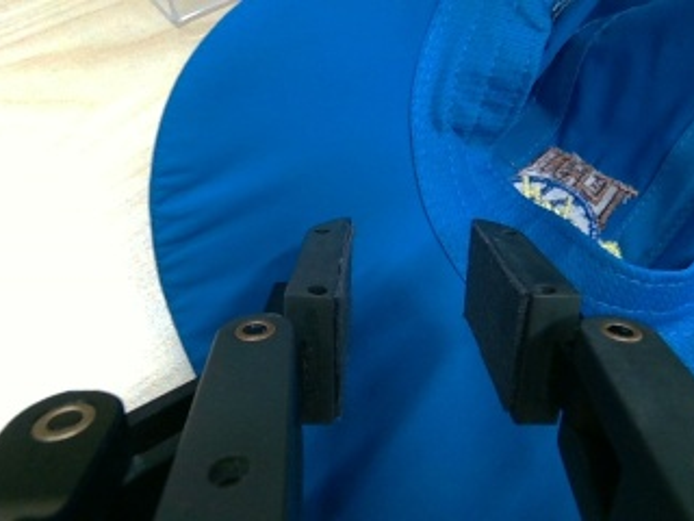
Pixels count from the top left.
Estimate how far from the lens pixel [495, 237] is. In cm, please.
9.4 centimeters

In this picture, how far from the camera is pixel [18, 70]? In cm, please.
14.1 centimeters

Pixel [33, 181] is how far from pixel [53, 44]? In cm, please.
4.8 centimeters

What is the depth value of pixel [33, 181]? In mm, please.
127 millimeters

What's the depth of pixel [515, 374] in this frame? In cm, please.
7.7 centimeters

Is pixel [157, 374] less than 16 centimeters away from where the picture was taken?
Yes

